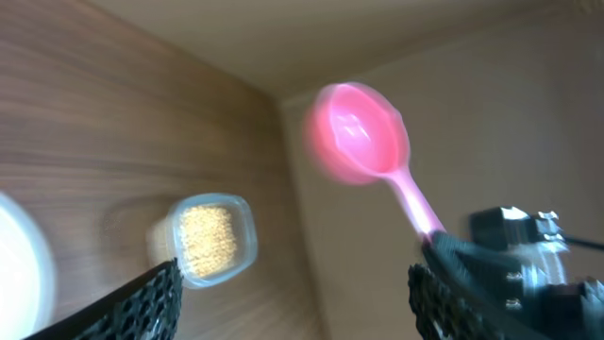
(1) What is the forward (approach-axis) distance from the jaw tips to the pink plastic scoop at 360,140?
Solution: Around 0.146 m forward.
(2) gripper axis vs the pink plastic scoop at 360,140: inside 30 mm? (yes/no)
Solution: No.
